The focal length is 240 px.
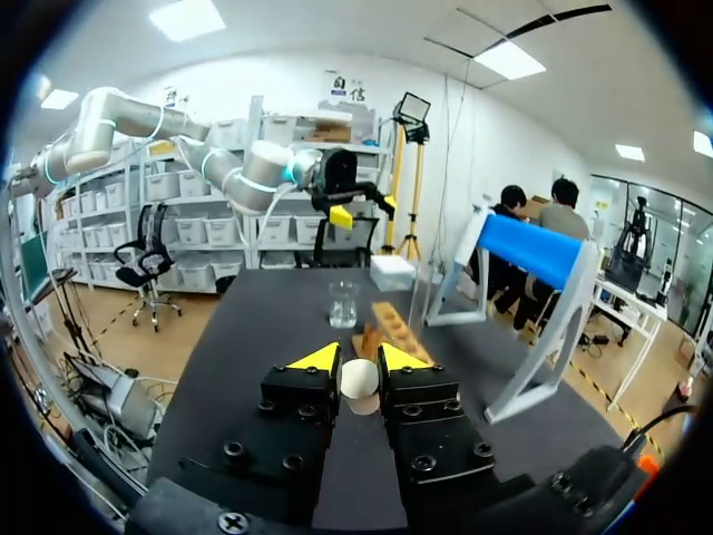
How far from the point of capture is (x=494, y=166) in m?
2.625

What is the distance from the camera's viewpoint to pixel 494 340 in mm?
449

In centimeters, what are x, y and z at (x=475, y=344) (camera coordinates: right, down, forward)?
(24.3, 17.8, 43.8)

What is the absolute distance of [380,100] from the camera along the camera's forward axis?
2106mm

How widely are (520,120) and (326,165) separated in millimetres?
3790

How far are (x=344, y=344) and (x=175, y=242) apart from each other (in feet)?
6.942

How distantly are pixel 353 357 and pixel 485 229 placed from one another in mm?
350

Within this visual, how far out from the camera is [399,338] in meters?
0.336

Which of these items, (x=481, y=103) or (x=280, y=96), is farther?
(x=481, y=103)

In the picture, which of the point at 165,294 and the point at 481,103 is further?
the point at 481,103

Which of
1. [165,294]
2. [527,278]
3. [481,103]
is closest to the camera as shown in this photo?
[527,278]

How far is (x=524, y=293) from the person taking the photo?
1.190 m

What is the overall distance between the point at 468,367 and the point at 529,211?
124.15 inches

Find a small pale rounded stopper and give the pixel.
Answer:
[359, 382]

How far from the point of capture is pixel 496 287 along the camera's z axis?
160.4 centimetres

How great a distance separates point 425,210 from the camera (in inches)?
102.05

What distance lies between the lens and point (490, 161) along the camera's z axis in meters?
2.590

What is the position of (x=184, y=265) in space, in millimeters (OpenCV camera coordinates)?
(-1623, 38, 1716)
